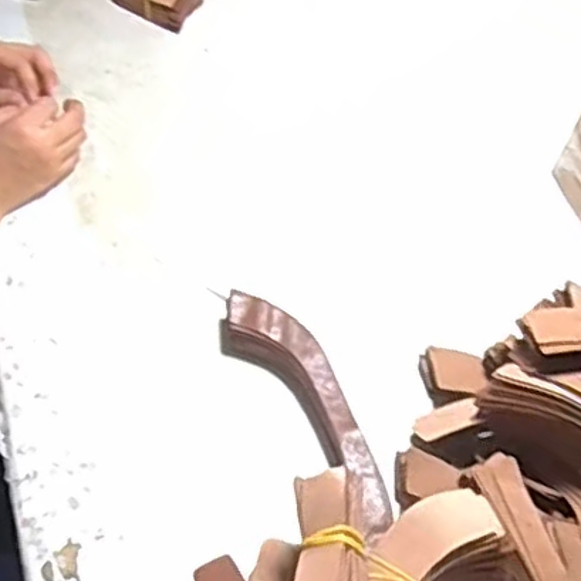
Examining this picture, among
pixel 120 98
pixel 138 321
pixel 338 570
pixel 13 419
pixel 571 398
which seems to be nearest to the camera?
pixel 338 570

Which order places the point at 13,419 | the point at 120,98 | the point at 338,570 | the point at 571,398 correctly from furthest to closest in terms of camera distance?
the point at 120,98 → the point at 13,419 → the point at 571,398 → the point at 338,570

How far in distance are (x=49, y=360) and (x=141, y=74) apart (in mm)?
340

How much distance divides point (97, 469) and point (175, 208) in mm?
263

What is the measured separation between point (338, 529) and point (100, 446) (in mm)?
327

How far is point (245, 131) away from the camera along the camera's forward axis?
848 mm

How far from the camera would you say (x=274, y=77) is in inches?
35.17

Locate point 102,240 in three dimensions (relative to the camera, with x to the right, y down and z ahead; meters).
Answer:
(-0.166, -0.044, 0.733)

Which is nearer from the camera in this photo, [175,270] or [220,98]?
[175,270]

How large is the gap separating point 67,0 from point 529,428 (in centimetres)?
66.3

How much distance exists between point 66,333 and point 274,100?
351 mm

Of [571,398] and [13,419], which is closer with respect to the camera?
[571,398]

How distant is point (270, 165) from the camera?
0.842 metres

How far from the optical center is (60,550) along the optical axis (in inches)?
22.94

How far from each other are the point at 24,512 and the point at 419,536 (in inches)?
12.97

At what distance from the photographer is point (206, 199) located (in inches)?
31.19

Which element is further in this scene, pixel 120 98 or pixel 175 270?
pixel 120 98

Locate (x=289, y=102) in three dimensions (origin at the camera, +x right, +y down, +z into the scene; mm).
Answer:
(-2, -199, 884)

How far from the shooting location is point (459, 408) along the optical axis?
615 mm

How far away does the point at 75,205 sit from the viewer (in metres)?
0.747

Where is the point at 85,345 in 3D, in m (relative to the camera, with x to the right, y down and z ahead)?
(-0.166, 0.045, 0.674)

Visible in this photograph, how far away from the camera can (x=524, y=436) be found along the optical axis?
59.9cm

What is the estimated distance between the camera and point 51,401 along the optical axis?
0.645 metres
